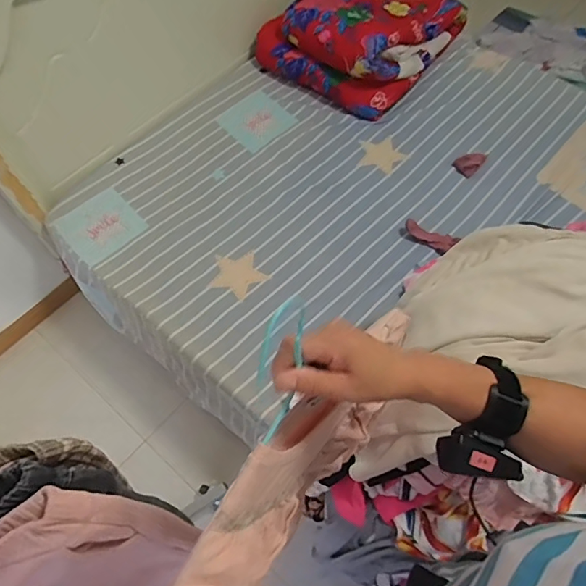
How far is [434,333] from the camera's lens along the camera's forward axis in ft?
2.563

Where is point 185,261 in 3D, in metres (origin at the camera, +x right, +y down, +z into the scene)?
(-0.298, -0.086, 1.351)

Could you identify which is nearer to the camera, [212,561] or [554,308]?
[212,561]

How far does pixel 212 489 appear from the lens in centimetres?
137.7

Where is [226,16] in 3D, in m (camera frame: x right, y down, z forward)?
(-0.211, -0.881, 1.556)

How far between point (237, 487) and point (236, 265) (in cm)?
98.4

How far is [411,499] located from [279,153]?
1.096 m

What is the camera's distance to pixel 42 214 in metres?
1.447

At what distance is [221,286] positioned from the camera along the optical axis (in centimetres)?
129.1

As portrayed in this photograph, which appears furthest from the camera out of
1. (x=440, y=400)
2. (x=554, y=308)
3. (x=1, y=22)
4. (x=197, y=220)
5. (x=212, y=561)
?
(x=197, y=220)

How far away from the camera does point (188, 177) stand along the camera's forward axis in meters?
1.534

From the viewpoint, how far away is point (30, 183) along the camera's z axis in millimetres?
1375

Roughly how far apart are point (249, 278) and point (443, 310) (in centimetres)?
62.2

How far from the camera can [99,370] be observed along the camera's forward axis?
1724 mm

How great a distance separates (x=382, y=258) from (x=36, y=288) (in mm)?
1176

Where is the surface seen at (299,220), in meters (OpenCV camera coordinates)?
(0.020, -0.218, 1.456)

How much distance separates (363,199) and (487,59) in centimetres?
73.3

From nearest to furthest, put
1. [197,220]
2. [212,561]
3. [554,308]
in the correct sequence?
[212,561], [554,308], [197,220]

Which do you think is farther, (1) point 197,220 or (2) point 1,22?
(1) point 197,220

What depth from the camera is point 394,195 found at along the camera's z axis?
4.800 feet

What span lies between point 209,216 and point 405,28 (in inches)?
32.69

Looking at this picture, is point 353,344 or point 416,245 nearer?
point 353,344

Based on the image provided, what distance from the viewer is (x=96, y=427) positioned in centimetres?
161.8
